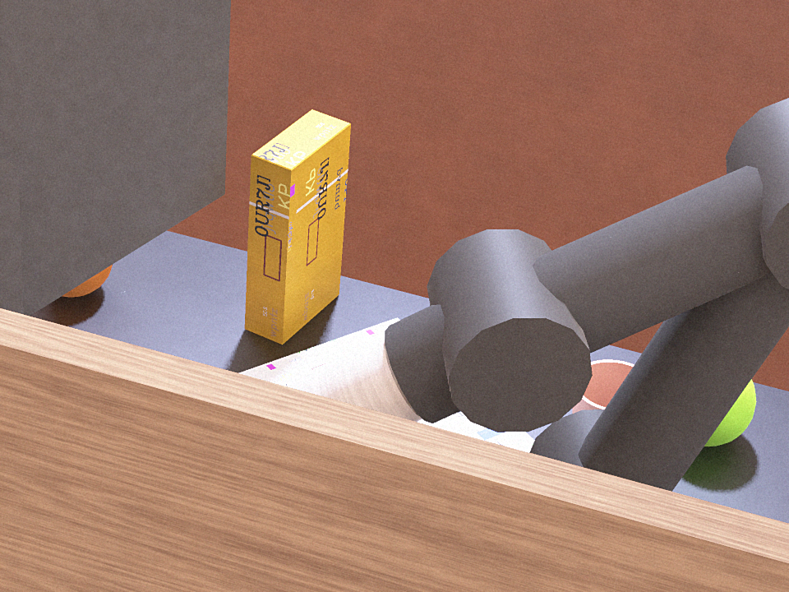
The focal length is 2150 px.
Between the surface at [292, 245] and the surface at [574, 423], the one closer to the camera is the surface at [574, 423].
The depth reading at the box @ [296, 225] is 174 cm.
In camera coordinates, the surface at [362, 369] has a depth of 136 cm.
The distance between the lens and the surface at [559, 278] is 133 cm.
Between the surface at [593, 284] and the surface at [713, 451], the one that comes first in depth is the surface at [593, 284].
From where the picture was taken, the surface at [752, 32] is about 202 cm away.
